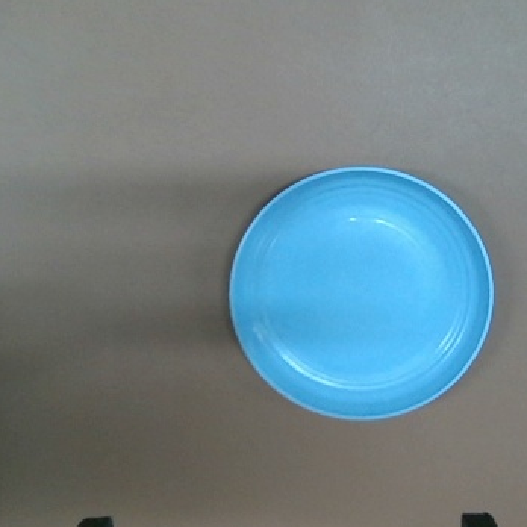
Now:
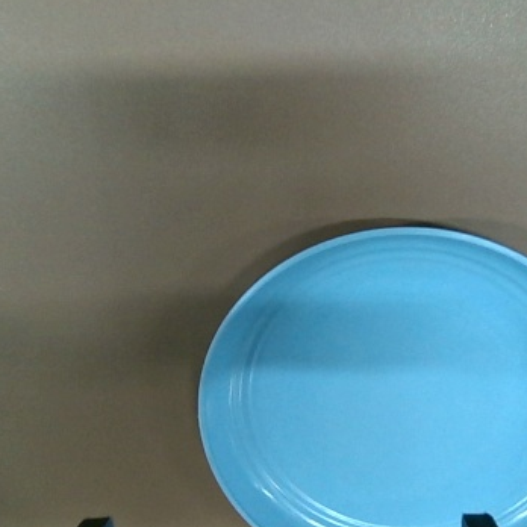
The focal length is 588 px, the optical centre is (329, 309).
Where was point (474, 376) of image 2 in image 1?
[405, 267]
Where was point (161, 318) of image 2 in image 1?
[206, 234]
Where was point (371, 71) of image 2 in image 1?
[339, 79]
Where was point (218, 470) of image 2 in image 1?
[242, 332]
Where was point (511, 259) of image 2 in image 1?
[420, 184]
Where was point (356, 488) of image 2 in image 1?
[331, 351]
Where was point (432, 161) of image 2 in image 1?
[375, 131]
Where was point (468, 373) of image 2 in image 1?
[401, 265]
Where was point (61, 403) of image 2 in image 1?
[133, 298]
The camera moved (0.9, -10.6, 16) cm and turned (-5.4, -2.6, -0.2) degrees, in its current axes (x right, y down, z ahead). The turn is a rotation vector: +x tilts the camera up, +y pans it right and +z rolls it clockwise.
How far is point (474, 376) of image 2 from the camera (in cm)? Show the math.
Match in image 1: (405, 267)
Lens distortion: small
Corrected for the turn = (405, 267) rotated by (5.4, 2.6, 0.2) degrees = (434, 211)
Parallax in y = 211 - 376 = -165 px
Pixels from centre = 211 - 309 = -98 px
Depth = (focal length * move down - pixels from centre * move ahead) / parallax = (588 * (-10.6) - (-98) * 16) / (-165) = (-6232.8 - (-1568)) / (-165) = -4664.8 / (-165) = 28.3 cm
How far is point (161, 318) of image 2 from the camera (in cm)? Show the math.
Match in image 1: (206, 234)
Lens distortion: small
Corrected for the turn = (206, 234) rotated by (5.4, 2.6, 0.2) degrees = (232, 177)
Parallax in y = 177 - 318 = -141 px
Pixels from centre = 177 - 309 = -132 px
Depth = (focal length * move down - pixels from centre * move ahead) / parallax = (588 * (-10.6) - (-132) * 16) / (-141) = (-6232.8 - (-2112)) / (-141) = -4120.8 / (-141) = 29.2 cm
